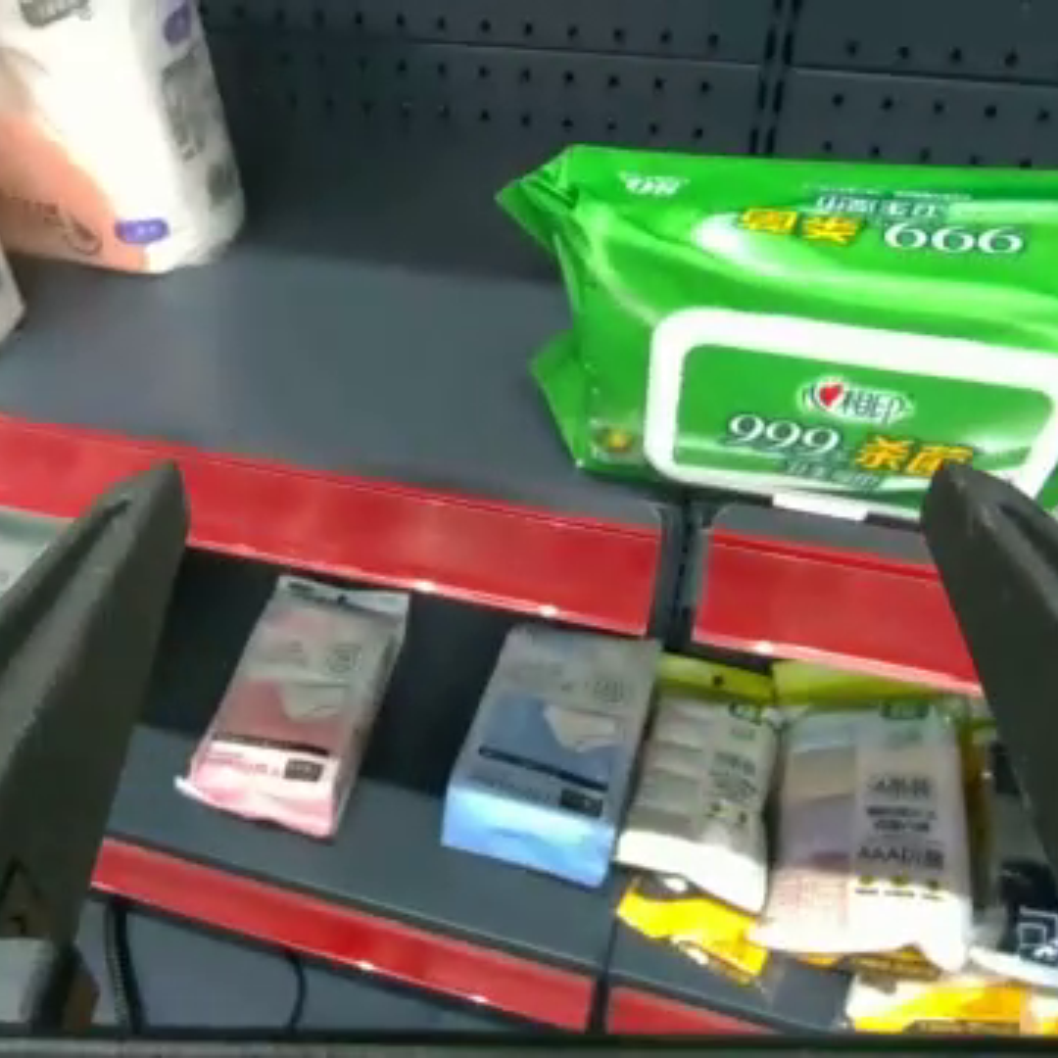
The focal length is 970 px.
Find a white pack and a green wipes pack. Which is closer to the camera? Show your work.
White pack: at (868, 894), depth ~ 57.5 cm
Green wipes pack: at (853, 324), depth ~ 25.9 cm
Depths: 25.9 < 57.5
Closer: green wipes pack
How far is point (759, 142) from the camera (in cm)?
51.2
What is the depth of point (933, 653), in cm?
31.5
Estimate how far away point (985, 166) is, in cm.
48.7
